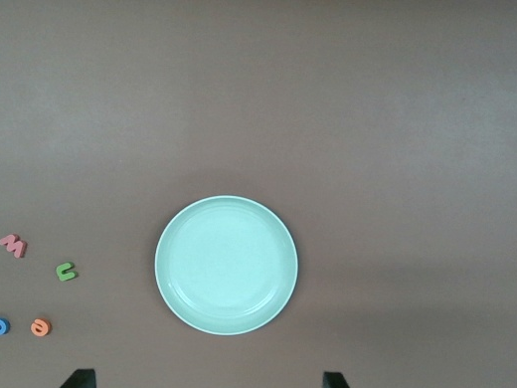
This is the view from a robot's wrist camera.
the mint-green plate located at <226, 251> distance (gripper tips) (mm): 392
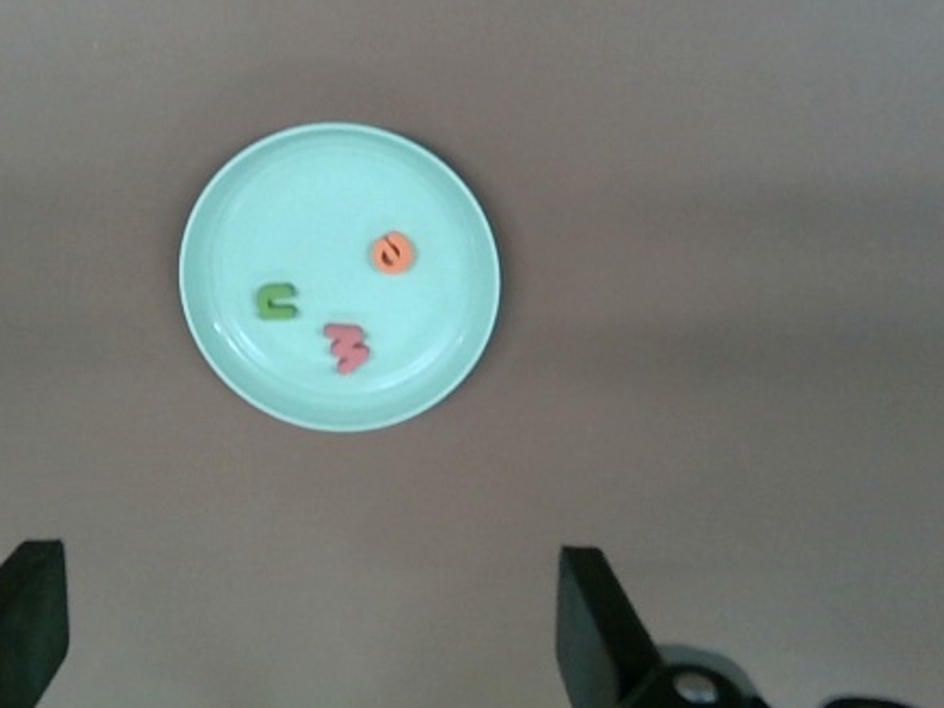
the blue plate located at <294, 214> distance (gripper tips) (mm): 377
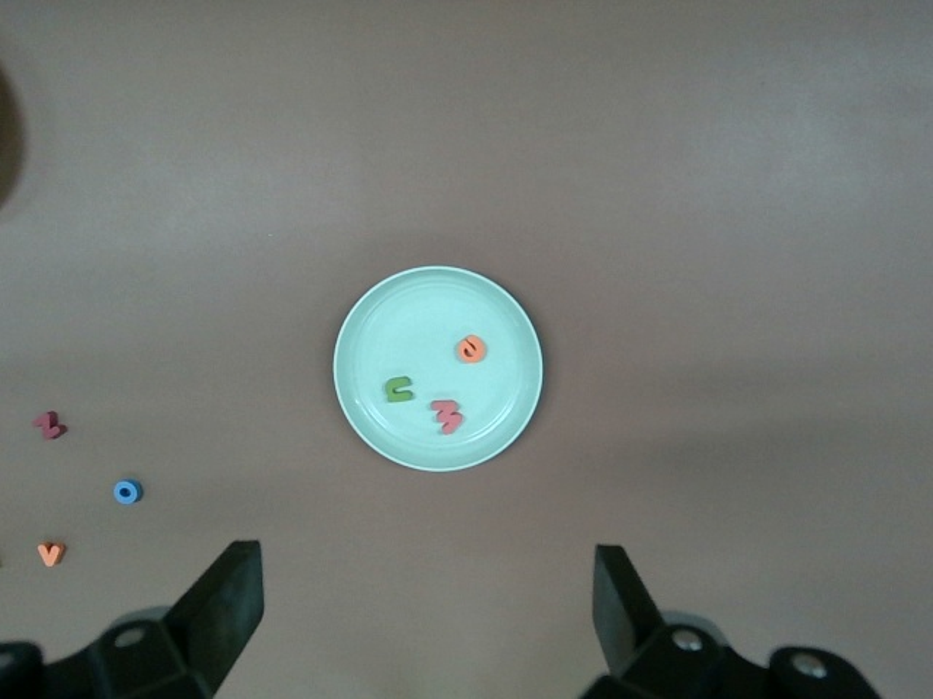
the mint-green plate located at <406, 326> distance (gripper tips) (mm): 400
